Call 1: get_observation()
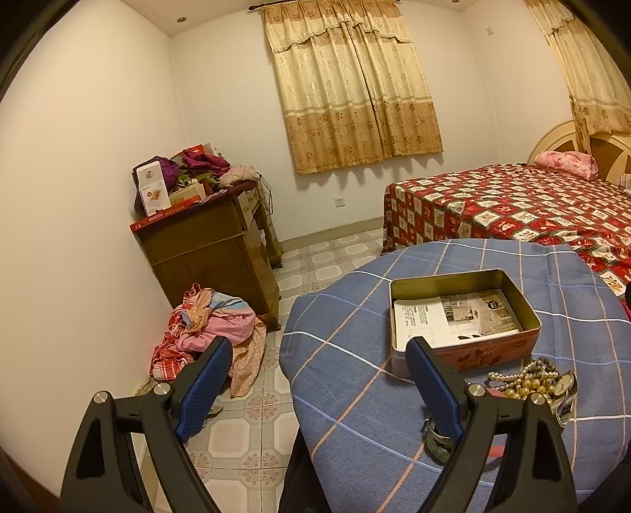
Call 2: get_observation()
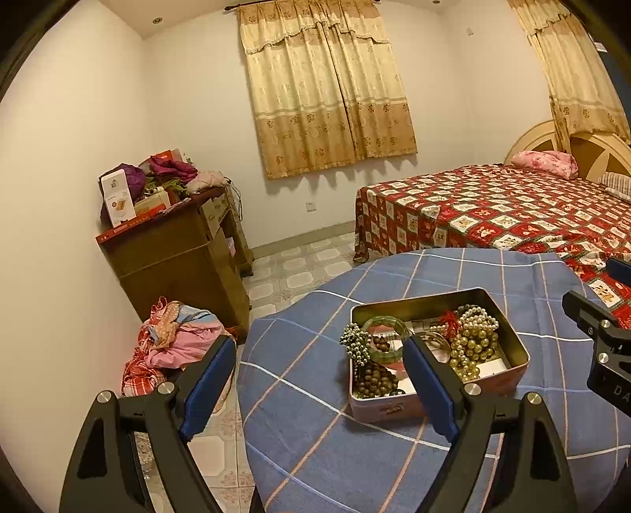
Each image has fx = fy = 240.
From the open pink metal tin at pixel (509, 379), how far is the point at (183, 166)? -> 170.5 cm
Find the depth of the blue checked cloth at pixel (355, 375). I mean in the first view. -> 27.8 cm
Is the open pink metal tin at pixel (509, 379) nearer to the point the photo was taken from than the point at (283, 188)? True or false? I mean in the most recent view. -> true
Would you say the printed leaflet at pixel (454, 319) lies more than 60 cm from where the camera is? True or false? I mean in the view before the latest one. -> false
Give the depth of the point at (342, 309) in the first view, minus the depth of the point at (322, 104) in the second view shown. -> -140.4 cm
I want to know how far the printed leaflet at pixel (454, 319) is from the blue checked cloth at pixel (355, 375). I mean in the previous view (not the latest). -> 17.1 cm
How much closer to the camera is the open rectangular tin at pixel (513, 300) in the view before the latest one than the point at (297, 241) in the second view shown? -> 211.7 cm
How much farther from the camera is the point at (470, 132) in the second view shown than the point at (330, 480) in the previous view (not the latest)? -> 200.6 cm
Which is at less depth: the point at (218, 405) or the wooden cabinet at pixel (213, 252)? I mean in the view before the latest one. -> the point at (218, 405)
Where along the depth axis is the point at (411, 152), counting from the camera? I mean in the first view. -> 205.4 cm
